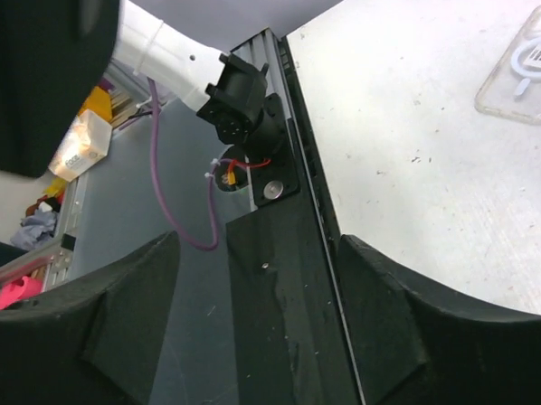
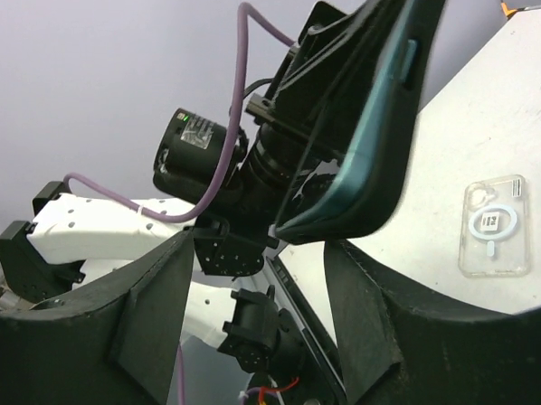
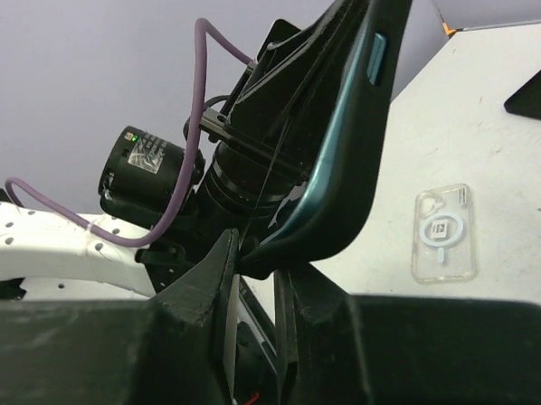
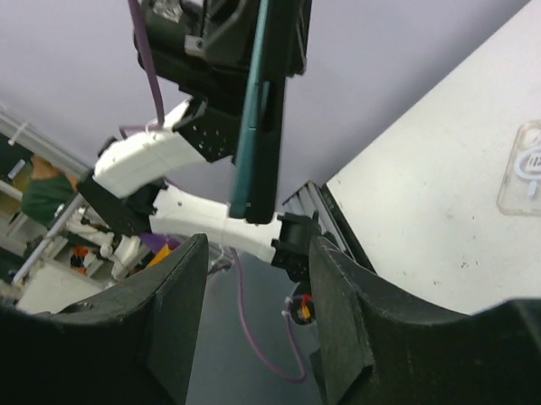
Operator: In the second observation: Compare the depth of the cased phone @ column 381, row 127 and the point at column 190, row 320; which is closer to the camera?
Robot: the cased phone @ column 381, row 127
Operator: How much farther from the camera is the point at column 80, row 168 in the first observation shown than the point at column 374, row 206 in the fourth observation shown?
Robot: 15.6 cm
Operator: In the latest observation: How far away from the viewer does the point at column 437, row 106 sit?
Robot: 67.6 cm
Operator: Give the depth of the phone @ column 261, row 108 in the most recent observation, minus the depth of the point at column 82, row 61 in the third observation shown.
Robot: -40.9 cm
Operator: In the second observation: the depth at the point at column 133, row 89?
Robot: 59.7 cm
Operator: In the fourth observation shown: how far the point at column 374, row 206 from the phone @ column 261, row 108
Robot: 54.8 cm
